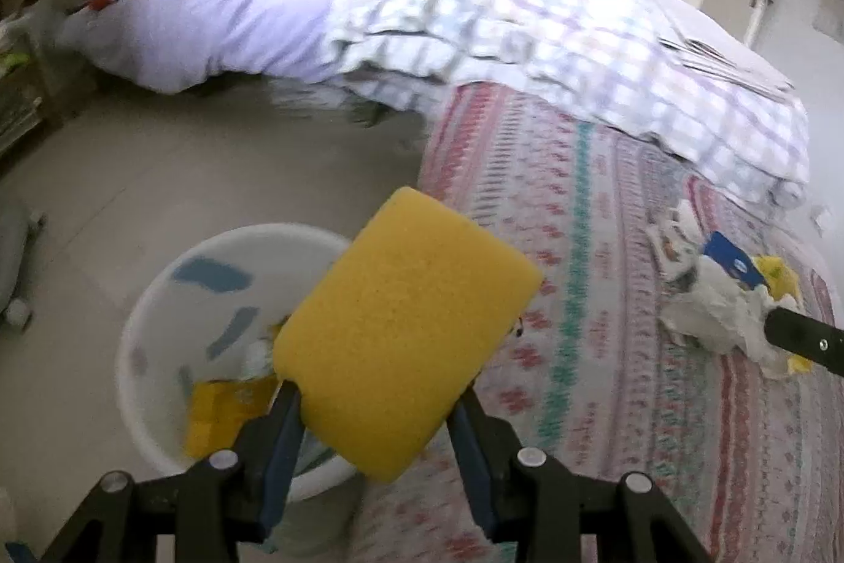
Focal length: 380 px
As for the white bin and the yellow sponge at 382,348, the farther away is the white bin.
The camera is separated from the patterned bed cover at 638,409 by 18.5 cm.
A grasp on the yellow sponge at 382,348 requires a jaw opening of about 5.5 cm.
